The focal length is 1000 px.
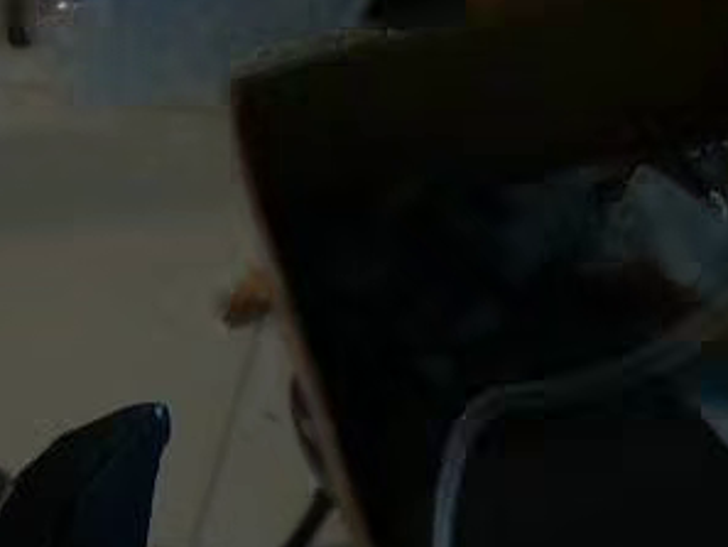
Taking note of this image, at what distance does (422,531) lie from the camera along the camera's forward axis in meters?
0.405

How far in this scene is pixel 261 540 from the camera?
0.917m

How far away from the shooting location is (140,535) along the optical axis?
0.105 meters

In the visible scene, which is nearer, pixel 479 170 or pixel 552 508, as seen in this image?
pixel 552 508

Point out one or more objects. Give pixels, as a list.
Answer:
- white cable [449,518]

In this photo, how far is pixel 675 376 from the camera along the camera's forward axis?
458 mm

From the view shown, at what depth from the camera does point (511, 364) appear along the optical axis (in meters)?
0.464

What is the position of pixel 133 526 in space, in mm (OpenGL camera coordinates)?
(-23, -25, -100)

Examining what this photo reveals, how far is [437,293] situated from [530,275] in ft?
0.191

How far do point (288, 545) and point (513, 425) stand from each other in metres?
0.504

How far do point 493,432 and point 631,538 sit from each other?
0.069 metres

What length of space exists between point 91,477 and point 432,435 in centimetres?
36.0

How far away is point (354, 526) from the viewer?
353 mm

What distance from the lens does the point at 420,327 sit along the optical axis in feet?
1.536

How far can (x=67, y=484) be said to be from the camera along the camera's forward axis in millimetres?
85

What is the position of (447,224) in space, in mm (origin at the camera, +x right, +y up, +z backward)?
(43, 26, -511)
